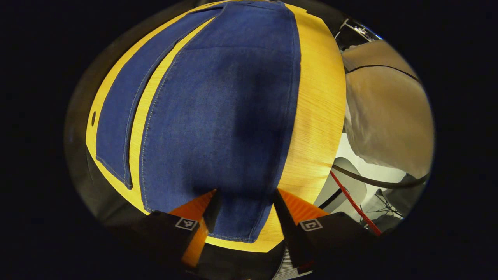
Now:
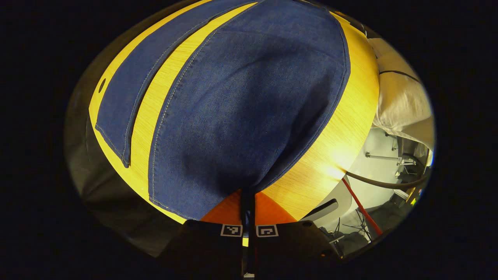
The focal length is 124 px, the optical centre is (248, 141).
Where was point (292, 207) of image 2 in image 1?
hidden
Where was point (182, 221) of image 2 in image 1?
hidden
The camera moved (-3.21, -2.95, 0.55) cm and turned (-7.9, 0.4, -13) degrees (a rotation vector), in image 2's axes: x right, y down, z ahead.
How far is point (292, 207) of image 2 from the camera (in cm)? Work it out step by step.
In image 1: hidden, so can't triangulate
Depth by eye ~ 16.4 cm
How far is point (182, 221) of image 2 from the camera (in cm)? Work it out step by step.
In image 1: hidden, so can't triangulate
Depth by eye ~ 19.8 cm
